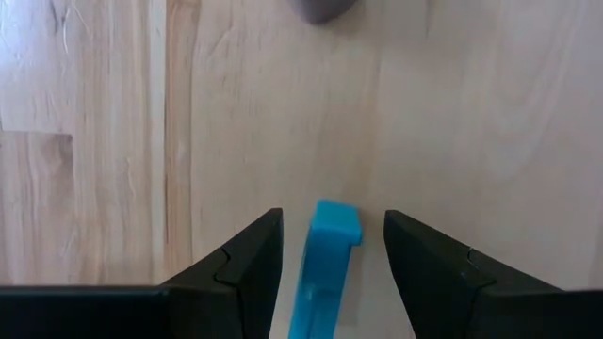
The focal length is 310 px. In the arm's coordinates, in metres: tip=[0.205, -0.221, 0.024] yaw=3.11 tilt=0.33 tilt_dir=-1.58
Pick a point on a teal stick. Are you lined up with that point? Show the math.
Teal stick: pixel (324, 273)
Where the gripper would land: (332, 225)
Offset right in the image ≈ -0.003 m
Offset up in the image ≈ -0.014 m
Image right, in the arm's axes = (cos(yaw), sin(yaw)) = (cos(3.11), sin(3.11)) = (-1.000, 0.032)
Image up, in the arm's axes = (-sin(yaw), cos(yaw)) = (-0.032, -1.000)
Move = offset right × image right + offset up × image up = -0.003 × (-1.000, 0.032) + (-0.014) × (-0.032, -1.000) = (0.003, 0.014) m
New position = tip + move = (0.205, -0.221) + (0.003, 0.014) = (0.208, -0.207) m
Distance to move = √(0.003² + 0.014²) = 0.014 m
Lined up (within 0.02 m)? 0.014 < 0.02, so yes
